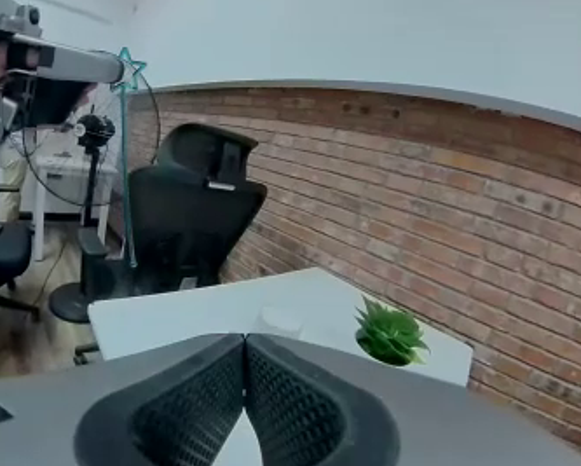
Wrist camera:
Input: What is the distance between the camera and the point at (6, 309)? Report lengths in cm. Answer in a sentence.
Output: Along the camera's viewing axis, the point at (6, 309) is 94.9 centimeters out.
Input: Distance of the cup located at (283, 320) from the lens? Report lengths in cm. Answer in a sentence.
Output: The cup located at (283, 320) is at a depth of 44.5 centimeters.
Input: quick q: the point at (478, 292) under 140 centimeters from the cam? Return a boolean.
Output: true
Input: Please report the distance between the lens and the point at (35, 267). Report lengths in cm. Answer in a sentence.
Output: The point at (35, 267) appears at a camera distance of 139.2 centimeters.
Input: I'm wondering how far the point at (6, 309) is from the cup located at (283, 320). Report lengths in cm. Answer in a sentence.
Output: The 3D distance between the cup located at (283, 320) and the point at (6, 309) comes to 165.9 centimeters.
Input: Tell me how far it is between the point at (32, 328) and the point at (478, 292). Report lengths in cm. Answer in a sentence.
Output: The point at (32, 328) and the point at (478, 292) sit about 194.3 centimeters from each other.
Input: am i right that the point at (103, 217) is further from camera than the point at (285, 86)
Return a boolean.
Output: true
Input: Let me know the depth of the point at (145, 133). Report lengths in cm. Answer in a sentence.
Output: In camera coordinates, the point at (145, 133) has a depth of 181.1 centimeters.
